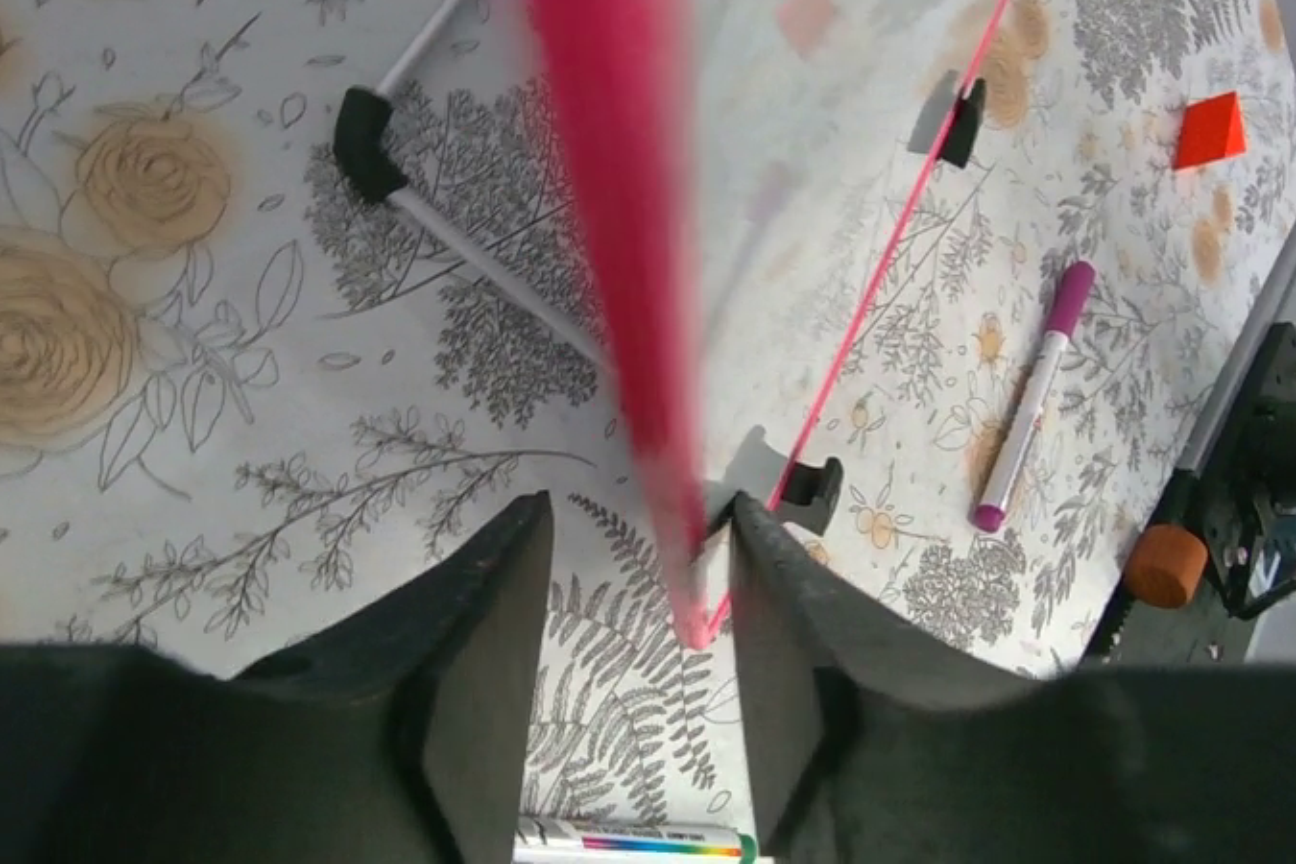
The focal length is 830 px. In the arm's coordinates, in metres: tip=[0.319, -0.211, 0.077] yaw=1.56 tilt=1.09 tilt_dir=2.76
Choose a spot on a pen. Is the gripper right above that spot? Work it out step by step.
Pen: pixel (989, 517)
Spot straight below the gripper: (477, 510)
Gap right in the image ≈ 0.213 m
Gap up in the image ≈ -0.005 m
Image right, in the arm's axes = (cos(yaw), sin(yaw)) = (cos(1.56), sin(1.56)) = (0.011, 1.000)
Image up, in the arm's axes = (-sin(yaw), cos(yaw)) = (-1.000, 0.011)
Move = gap right * image right + gap up * image up = 0.213 * (0.011, 1.000) + (-0.005) * (-1.000, 0.011) = (0.007, 0.213) m
Goal = tip + move = (0.319, -0.211) + (0.007, 0.213) = (0.326, 0.002) m
Distance to move = sqrt(0.007^2 + 0.213^2) = 0.213 m
Lined up (within 0.02 m)? 0.213 >= 0.02, so no
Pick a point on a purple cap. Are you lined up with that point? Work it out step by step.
Purple cap: pixel (1080, 277)
Spot straight below the gripper: (477, 510)
Gap right in the image ≈ 0.286 m
Gap up in the image ≈ 0.103 m
Image right, in the arm's axes = (cos(yaw), sin(yaw)) = (cos(1.56), sin(1.56)) = (0.011, 1.000)
Image up, in the arm's axes = (-sin(yaw), cos(yaw)) = (-1.000, 0.011)
Move = gap right * image right + gap up * image up = 0.286 * (0.011, 1.000) + 0.103 * (-1.000, 0.011) = (-0.100, 0.287) m
Goal = tip + move = (0.319, -0.211) + (-0.100, 0.287) = (0.219, 0.076) m
Distance to move = sqrt((-0.100)^2 + 0.287^2) = 0.304 m
Lined up (within 0.02 m)? 0.304 >= 0.02, so no
